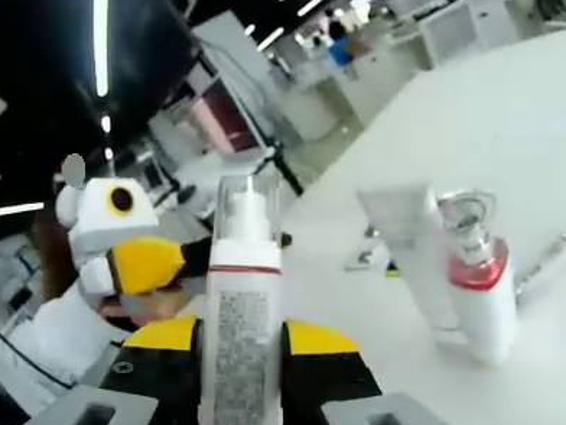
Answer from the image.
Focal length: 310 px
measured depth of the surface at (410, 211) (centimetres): 19
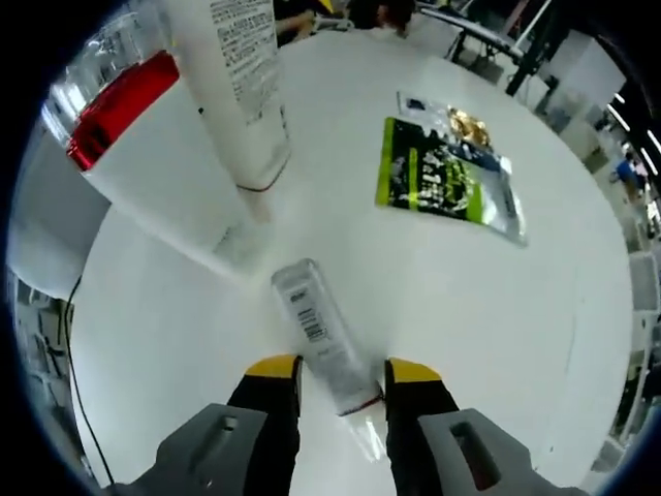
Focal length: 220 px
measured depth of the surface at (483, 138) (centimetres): 21
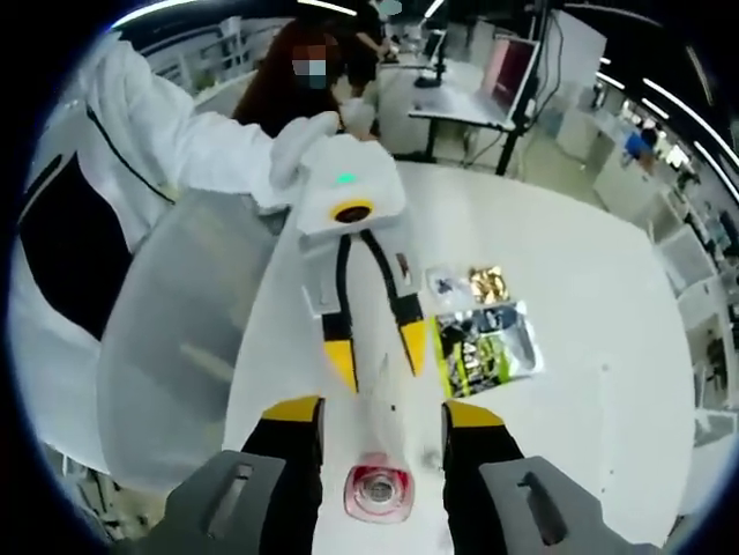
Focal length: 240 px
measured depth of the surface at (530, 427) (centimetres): 25
